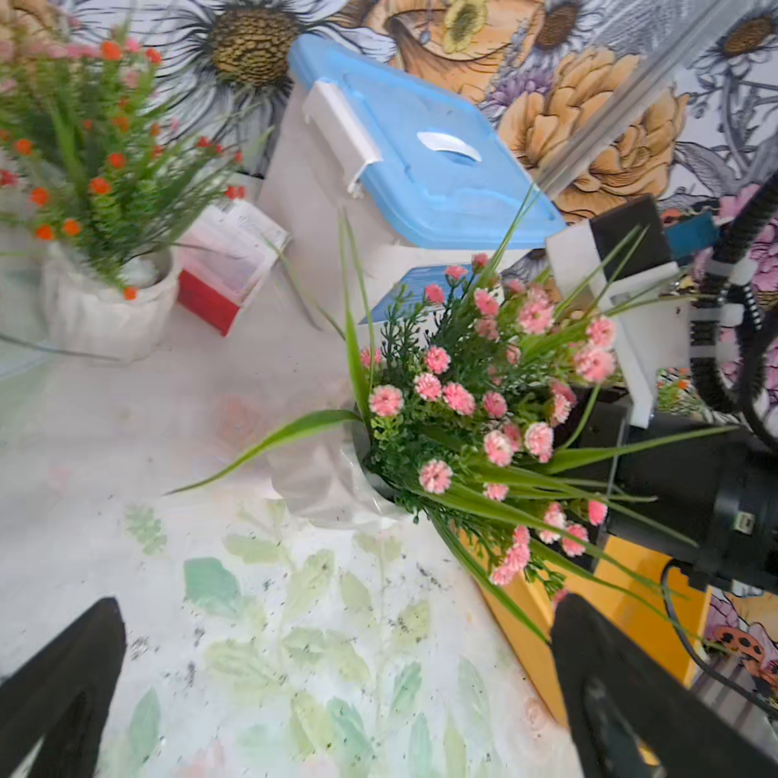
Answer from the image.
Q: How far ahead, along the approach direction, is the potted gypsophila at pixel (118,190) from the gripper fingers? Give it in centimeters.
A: about 21.9 cm
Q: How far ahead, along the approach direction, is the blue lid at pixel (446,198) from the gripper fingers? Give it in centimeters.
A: about 35.9 cm
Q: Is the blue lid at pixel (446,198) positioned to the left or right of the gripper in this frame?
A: right
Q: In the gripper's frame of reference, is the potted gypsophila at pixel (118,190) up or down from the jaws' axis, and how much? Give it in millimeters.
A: 63 mm up
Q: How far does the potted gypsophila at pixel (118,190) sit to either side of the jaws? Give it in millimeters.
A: 136 mm to the left
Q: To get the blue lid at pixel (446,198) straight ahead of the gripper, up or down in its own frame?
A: up
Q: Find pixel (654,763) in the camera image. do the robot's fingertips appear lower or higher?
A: higher
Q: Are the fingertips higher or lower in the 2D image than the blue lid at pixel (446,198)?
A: lower
